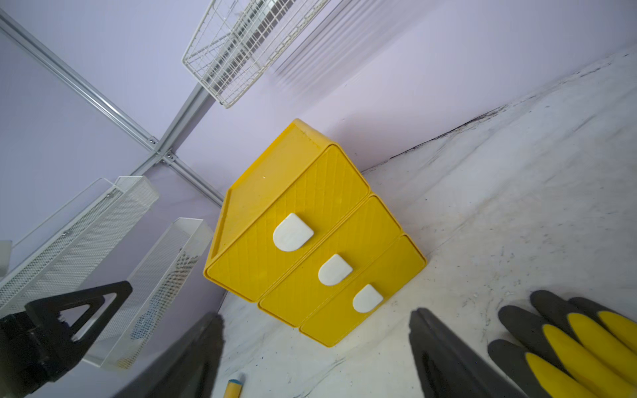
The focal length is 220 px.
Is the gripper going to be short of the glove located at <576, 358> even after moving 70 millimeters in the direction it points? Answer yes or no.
No
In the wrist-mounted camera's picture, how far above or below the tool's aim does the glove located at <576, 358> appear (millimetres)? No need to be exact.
Target offset 90 millimeters down.
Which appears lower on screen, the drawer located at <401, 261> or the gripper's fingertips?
The gripper's fingertips are lower in the shot.
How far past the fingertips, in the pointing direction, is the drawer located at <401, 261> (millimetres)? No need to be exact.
It's 166 millimeters.
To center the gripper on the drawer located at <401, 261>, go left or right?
Confirmed: right.
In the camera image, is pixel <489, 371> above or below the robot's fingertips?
Pixel <489, 371> appears below the robot's fingertips in the camera image.
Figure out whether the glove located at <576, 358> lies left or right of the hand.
Going by the photo, right.
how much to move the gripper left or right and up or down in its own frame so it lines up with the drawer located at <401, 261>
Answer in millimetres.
Move the gripper 114 millimeters right and 119 millimeters down.
